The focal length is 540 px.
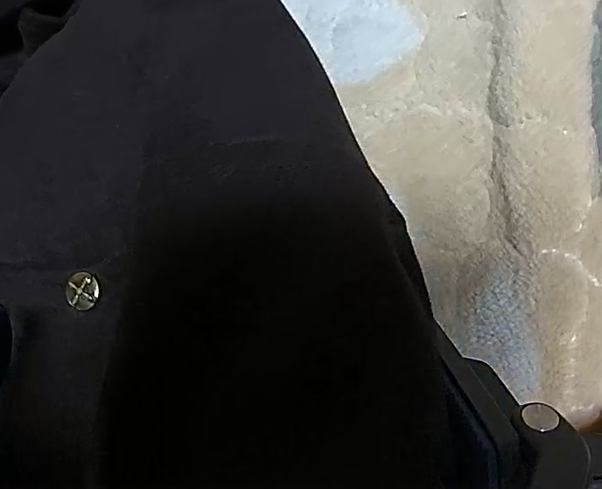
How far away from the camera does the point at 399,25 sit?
0.150 meters

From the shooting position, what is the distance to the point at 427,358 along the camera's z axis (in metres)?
0.102

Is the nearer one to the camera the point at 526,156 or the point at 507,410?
the point at 507,410

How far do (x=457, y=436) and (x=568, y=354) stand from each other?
0.038 m

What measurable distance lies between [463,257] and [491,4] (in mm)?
71

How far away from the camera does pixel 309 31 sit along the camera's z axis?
166mm

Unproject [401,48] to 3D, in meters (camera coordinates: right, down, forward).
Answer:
(0.031, -0.055, 0.148)

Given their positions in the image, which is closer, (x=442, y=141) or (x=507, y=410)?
(x=507, y=410)

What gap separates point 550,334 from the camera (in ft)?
0.365

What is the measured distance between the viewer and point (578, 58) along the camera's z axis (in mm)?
118

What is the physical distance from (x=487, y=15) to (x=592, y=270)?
75 millimetres

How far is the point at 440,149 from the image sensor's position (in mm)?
134

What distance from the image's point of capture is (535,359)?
11.2 centimetres

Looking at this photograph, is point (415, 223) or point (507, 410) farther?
point (415, 223)

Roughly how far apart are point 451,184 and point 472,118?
18mm

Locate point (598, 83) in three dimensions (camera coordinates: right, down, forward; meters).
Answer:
(0.076, -0.035, 0.115)

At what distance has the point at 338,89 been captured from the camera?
154mm

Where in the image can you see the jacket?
(66, 114)
